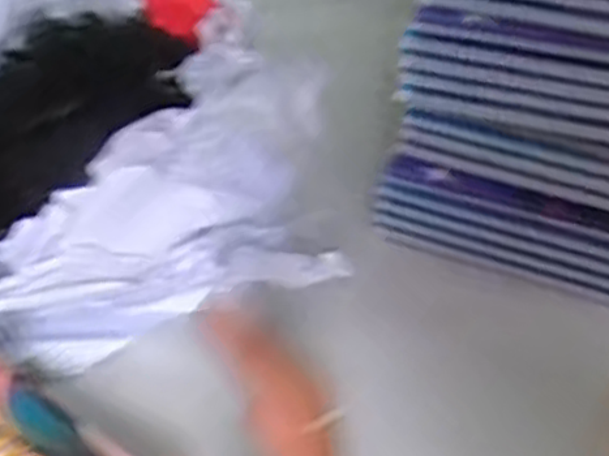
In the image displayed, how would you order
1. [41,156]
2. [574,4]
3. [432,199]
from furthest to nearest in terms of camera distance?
[432,199]
[41,156]
[574,4]

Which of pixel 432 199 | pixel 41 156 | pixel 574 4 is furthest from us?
pixel 432 199

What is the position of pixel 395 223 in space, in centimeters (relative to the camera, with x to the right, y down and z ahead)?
(6.0, -0.3, 59.1)

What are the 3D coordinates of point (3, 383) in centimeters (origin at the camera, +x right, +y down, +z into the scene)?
(-14.8, 7.7, 42.4)

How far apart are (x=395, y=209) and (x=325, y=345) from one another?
0.120 metres

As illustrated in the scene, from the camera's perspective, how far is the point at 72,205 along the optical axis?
18.26 inches

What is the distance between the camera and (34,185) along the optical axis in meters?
0.519

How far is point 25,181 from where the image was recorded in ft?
1.709

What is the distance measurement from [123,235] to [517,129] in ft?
0.784

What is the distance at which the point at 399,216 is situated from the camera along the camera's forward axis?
1.934 feet

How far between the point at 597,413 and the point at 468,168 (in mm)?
164

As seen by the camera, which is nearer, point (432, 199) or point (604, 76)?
point (604, 76)

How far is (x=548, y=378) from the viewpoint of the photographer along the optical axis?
1.766 feet

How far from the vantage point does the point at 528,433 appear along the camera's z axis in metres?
0.505

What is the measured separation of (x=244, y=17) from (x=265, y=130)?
16.5cm

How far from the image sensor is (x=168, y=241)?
487mm

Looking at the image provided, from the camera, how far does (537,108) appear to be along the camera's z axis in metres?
0.508

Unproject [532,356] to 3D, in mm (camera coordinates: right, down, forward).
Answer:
(138, 78, 547)

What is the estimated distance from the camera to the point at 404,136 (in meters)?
0.574

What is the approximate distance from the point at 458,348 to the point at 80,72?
0.287 meters

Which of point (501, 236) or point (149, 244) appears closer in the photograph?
point (149, 244)

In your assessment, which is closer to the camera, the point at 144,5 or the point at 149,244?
the point at 149,244

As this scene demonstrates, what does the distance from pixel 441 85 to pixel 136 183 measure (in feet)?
0.618
